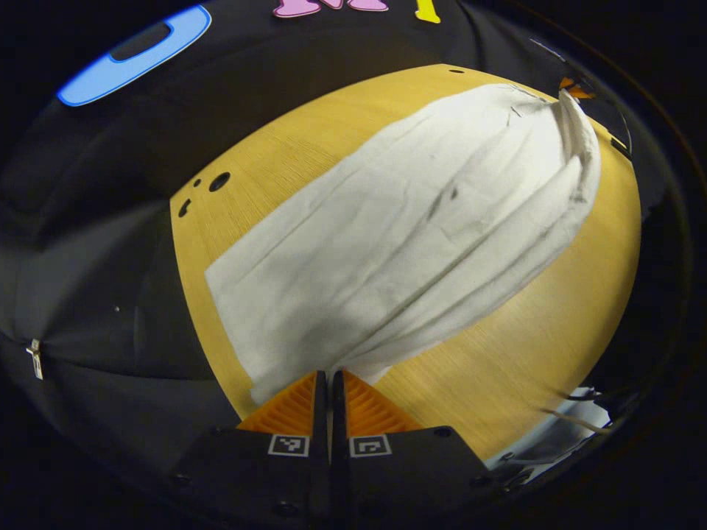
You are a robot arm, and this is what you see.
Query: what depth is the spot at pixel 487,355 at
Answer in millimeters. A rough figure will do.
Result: 165mm
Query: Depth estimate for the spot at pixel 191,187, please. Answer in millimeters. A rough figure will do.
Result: 438mm
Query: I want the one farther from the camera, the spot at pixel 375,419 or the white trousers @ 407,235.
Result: the white trousers @ 407,235
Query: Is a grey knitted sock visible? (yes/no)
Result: no
